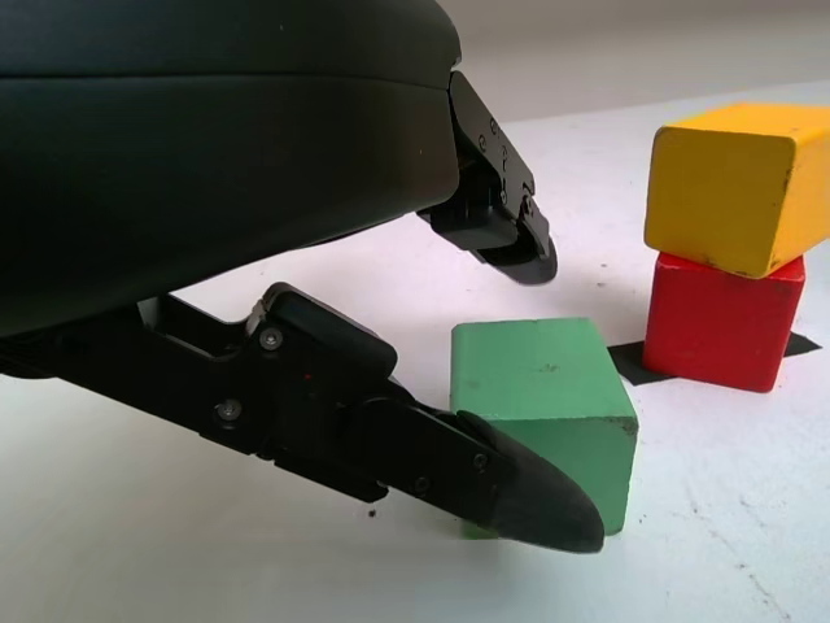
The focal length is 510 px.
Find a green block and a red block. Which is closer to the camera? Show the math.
Green block: pixel (540, 379), depth ≈ 13.6 cm
Red block: pixel (719, 325), depth ≈ 18.2 cm
Comparison: 13.6 < 18.2
Closer: green block
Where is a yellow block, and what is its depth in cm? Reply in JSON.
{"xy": [739, 187], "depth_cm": 15.8}
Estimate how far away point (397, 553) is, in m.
0.149
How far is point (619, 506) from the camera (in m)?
0.139
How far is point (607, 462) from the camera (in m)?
0.129
